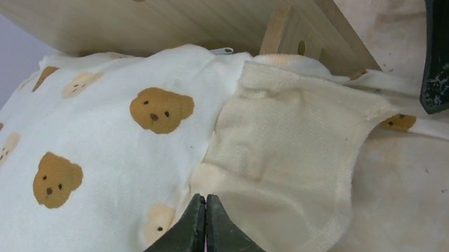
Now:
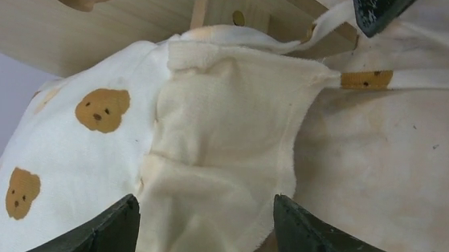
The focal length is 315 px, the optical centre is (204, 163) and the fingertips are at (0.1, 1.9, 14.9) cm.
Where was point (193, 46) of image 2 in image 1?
[273, 72]
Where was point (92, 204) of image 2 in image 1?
[137, 203]
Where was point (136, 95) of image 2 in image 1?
[201, 103]
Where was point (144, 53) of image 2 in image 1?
[203, 61]
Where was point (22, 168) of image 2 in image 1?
[57, 155]
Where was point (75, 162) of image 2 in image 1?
[122, 158]
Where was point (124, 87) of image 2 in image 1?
[186, 92]
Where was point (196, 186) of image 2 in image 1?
[256, 200]
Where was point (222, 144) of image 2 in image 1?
[282, 165]
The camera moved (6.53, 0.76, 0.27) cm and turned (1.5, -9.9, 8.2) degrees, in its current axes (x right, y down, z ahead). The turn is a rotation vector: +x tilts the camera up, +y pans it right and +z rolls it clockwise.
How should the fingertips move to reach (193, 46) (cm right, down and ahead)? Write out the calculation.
Match in image 1: (273, 72)
Lens distortion: small
Without the rotation = (273, 72) rotated by (-1.5, 9.9, -8.2) degrees = (318, 63)
Shift in x = 318 − 193 = 125 px
Pixels from centre = 318 − 204 = 114 px
Depth = (focal length × move right − pixels from centre × move ahead) ÷ shift = (315 × 6.53 − 114 × 0.27) ÷ 125 = (2056.95 − 30.78) ÷ 125 = 2026.17 ÷ 125 = 16.2 cm
Right of the camera = (x − centre x) × depth ÷ focal length = (193 − 204) × 16.2 ÷ 315 = -0.6 cm
Down from the camera = (y − centre y) × depth ÷ focal length = (46 − 163) × 16.2 ÷ 315 = -6.0 cm
Offset = (right, down, depth) − fingertips = (-0.6, -6.0, 16.2) − (0.1, 1.9, 14.9) = (-0.7, -7.9, 1.3) cm
Between the fingers? no
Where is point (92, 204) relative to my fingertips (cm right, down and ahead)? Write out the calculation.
Match in image 1: (137, 203)
Lens distortion: small
Without the rotation = (137, 203) rotated by (-1.5, 9.9, -8.2) degrees = (199, 216)
Shift in x = 199 − 92 = 107 px
Pixels from centre = 199 − 204 = -5 px
Depth = (focal length × move right − pixels from centre × move ahead) ÷ shift = (315 × 6.53 − (-5) × 0.27) ÷ 107 = (2056.95 − (-1.35)) ÷ 107 = 2058.3 ÷ 107 = 19.2 cm
Right of the camera = (x − centre x) × depth ÷ focal length = (92 − 204) × 19.2 ÷ 315 = -6.8 cm
Down from the camera = (y − centre y) × depth ÷ focal length = (204 − 163) × 19.2 ÷ 315 = 2.5 cm
Offset = (right, down, depth) − fingertips = (-6.8, 2.5, 19.2) − (0.1, 1.9, 14.9) = (-6.9, 0.6, 4.3) cm
Between the fingers? no
